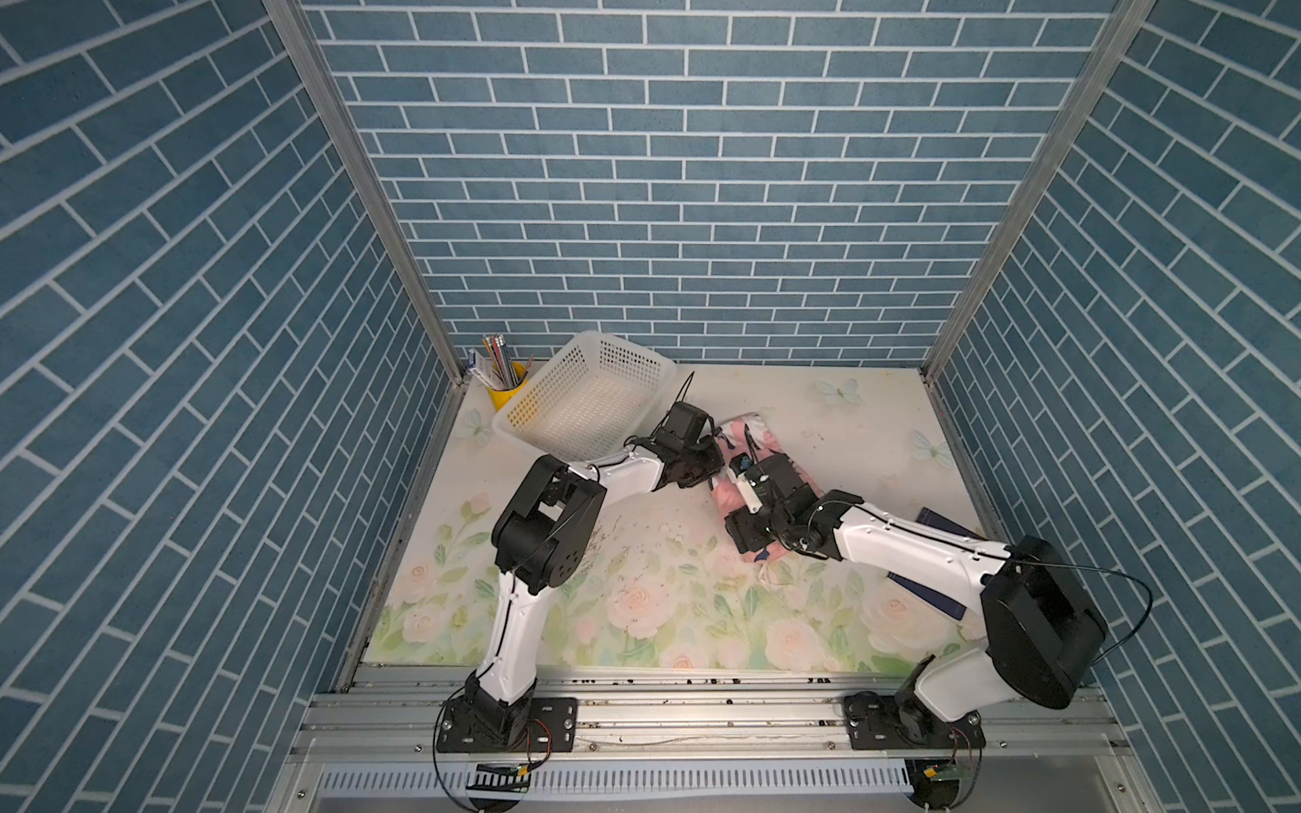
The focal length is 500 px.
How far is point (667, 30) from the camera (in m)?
0.731
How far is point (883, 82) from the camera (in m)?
0.786
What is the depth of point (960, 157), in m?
0.885
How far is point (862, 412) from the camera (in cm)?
116.0
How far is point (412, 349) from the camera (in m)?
1.076
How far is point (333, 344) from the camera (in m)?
0.815
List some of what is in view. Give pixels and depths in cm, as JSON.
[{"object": "white plastic mesh basket", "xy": [598, 399], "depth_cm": 116.8}, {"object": "yellow metal pencil cup", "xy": [499, 400], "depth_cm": 105.9}, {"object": "aluminium base rail", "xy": [777, 718], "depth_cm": 76.6}, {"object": "striped pencil bundle", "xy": [509, 375], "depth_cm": 107.0}]
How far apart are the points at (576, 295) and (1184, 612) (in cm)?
111.6
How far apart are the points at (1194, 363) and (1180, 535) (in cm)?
22.6
